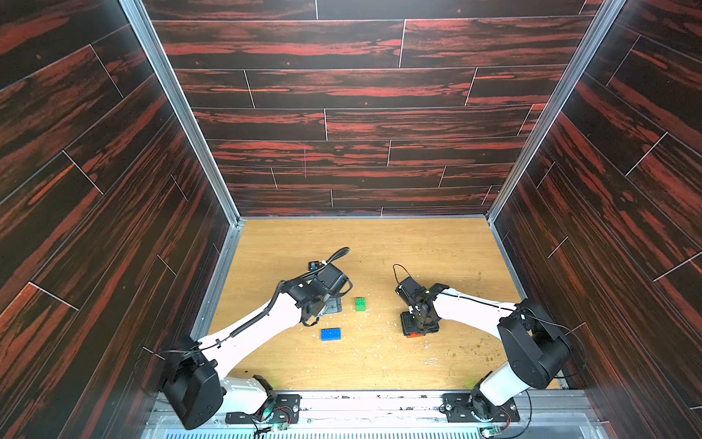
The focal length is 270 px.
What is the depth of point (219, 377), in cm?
42.8
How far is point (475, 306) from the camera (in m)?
0.547
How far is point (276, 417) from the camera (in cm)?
73.4
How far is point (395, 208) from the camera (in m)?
1.219
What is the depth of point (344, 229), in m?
1.180
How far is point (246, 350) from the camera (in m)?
0.465
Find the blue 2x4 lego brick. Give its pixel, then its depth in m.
(332, 334), 0.869 m
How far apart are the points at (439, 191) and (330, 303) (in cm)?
69.8
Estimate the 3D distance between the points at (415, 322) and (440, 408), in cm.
24.5
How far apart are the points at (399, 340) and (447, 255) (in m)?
0.416
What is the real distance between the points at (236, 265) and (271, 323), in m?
0.668
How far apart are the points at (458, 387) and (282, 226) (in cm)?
89.9
